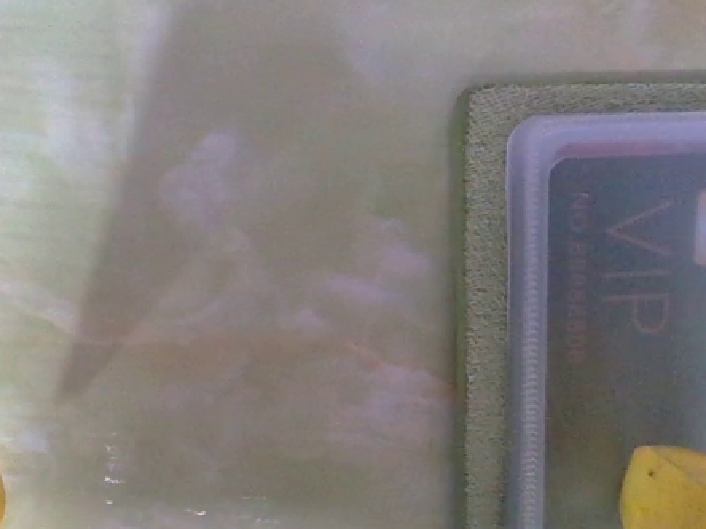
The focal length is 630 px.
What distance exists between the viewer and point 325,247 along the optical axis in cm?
9.7

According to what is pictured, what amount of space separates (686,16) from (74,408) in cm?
11.3

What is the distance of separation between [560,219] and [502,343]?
0.071 ft

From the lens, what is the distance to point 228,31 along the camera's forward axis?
9.0cm

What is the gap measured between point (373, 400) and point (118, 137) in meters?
0.057

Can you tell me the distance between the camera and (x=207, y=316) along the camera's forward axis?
0.097 meters

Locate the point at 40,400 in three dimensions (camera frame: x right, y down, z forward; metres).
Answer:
(-0.049, 0.022, 0.096)

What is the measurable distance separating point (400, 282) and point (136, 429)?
48mm

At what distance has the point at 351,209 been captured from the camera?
96 mm

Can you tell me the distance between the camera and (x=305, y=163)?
0.094m

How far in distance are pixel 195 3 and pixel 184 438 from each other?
0.220 feet

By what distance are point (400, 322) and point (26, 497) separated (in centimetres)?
6.7

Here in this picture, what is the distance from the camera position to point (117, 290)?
0.094 metres

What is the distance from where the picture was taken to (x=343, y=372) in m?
0.100

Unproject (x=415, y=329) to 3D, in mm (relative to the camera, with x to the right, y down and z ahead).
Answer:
(10, 10, 101)

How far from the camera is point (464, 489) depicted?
0.106 meters

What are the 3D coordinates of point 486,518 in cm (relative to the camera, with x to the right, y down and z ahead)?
(2.2, 4.2, 10.7)

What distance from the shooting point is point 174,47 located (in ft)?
0.293
